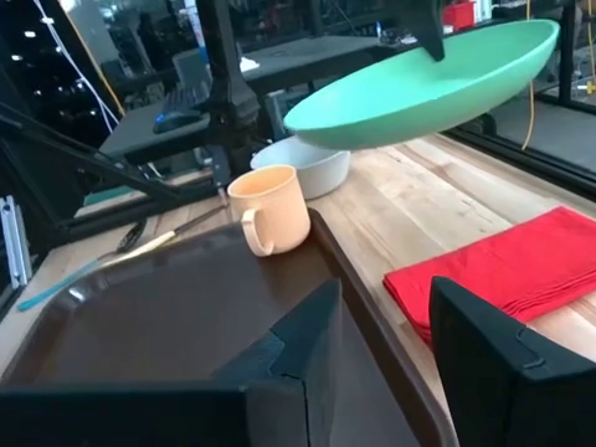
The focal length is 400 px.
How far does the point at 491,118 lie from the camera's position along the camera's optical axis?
2.183 ft

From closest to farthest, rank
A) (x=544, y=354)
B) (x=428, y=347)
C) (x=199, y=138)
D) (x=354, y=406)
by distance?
(x=544, y=354) → (x=354, y=406) → (x=428, y=347) → (x=199, y=138)

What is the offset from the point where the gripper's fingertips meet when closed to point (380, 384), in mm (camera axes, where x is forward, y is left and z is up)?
(196, -40, -105)

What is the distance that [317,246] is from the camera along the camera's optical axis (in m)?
0.50

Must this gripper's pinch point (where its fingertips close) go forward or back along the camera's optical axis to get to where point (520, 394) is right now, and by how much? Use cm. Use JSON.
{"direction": "back", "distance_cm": 5.3}

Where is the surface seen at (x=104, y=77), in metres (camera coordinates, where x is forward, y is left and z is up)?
(3.604, 1.616, 1.235)

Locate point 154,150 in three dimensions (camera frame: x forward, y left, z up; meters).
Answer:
(1.047, 0.351, 0.181)

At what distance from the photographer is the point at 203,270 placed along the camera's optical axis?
0.53 m

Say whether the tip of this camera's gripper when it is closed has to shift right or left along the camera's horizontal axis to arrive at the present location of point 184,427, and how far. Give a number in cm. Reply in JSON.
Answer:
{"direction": "left", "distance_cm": 3.4}

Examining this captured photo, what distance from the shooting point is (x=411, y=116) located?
269 mm

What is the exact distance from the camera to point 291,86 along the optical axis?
1.06 meters

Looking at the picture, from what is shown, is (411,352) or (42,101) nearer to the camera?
(411,352)

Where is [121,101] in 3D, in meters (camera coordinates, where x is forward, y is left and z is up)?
(3.692, 1.522, 1.065)

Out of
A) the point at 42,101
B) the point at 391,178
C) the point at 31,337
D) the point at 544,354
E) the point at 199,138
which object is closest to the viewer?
the point at 544,354

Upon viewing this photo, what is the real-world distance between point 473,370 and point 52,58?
13.814 feet

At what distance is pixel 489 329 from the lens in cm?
6.8

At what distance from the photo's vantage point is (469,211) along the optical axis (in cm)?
47.8

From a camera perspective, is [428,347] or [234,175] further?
[234,175]

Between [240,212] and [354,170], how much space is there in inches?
10.61

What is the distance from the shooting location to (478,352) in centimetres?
6.7

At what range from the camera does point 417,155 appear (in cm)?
67.1

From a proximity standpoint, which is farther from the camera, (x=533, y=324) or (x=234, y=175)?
(x=234, y=175)

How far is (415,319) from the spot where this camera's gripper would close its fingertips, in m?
0.25

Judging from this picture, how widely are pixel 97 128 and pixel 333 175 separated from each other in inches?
144.60

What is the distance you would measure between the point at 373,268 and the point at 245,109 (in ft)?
1.27

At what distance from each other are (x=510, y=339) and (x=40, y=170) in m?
0.84

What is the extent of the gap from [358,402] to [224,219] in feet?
1.39
